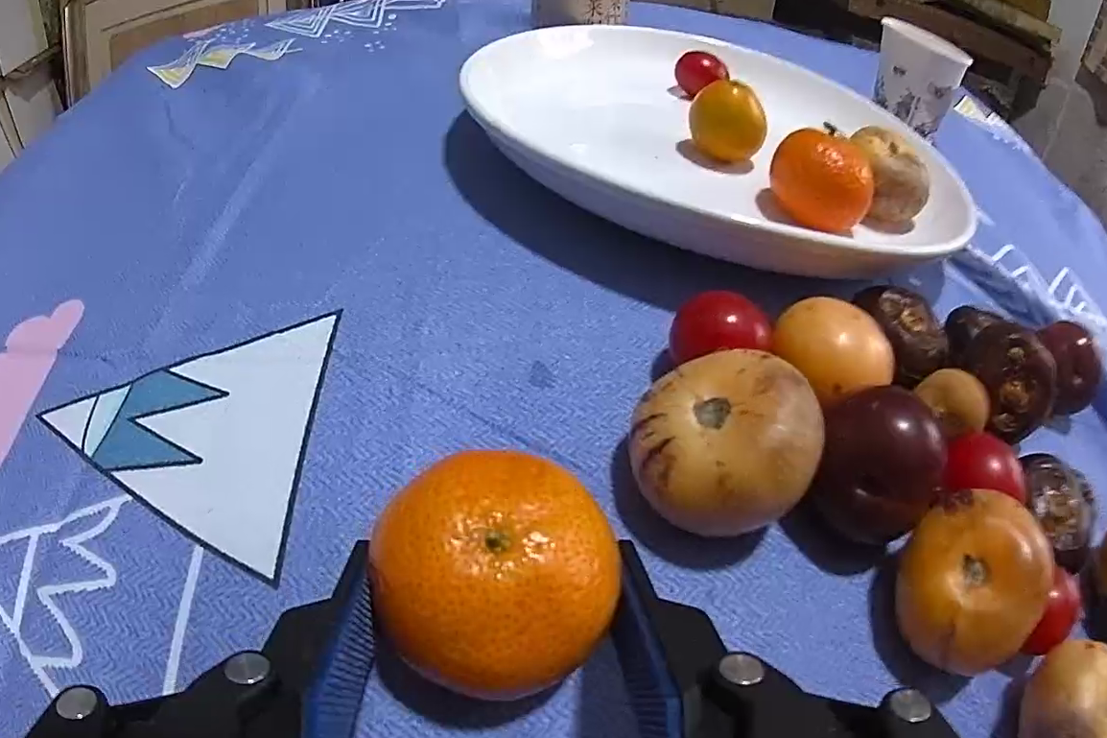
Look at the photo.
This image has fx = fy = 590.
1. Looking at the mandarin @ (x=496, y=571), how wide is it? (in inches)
That'd be about 1.7 inches.
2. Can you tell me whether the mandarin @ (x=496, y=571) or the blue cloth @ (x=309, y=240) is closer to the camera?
The mandarin is closest.
